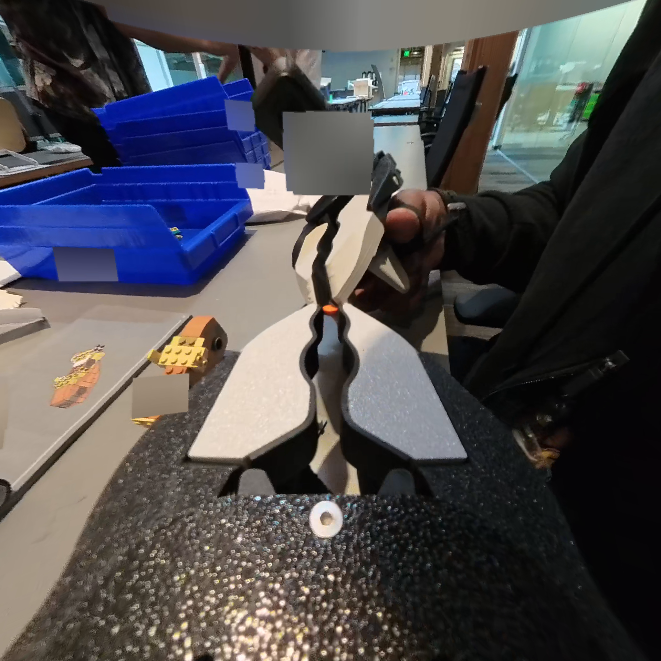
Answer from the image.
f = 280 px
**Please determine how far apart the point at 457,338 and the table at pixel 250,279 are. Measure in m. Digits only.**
0.310

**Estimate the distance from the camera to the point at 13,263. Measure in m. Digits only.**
0.379

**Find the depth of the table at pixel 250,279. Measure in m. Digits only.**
0.366

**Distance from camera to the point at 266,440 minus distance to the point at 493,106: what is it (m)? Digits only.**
-1.172

